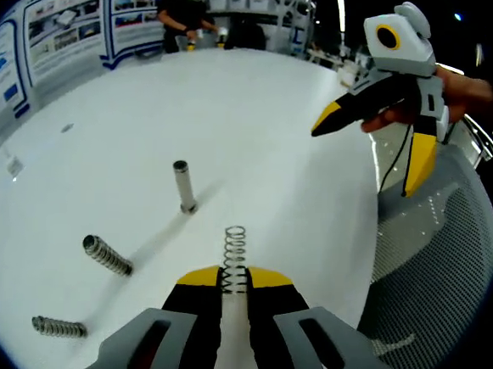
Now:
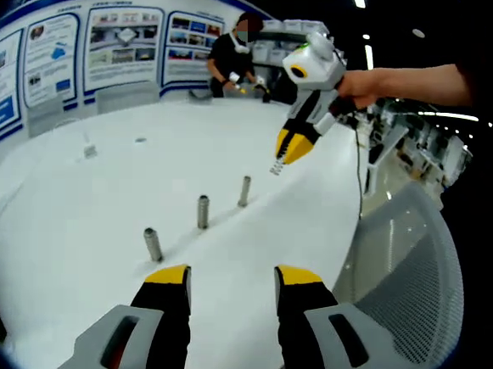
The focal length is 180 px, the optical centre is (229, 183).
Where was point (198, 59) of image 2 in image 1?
[150, 20]
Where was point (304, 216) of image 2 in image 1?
[303, 209]
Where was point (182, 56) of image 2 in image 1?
[131, 21]
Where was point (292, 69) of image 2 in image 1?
moved
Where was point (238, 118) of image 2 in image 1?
[192, 67]
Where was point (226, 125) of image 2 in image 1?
[175, 78]
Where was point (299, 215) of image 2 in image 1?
[296, 207]
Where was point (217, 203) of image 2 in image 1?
[147, 213]
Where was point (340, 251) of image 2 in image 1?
[365, 264]
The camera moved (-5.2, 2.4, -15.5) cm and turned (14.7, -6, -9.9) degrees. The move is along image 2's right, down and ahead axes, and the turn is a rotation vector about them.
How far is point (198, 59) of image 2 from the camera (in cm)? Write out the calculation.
Match in image 1: (150, 20)
Lens distortion: too large to triangulate
Estimated depth ≈ 212.4 cm
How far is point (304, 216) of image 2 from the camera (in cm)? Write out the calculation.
Match in image 1: (303, 209)
Lens distortion: too large to triangulate
Estimated depth ≈ 31.2 cm
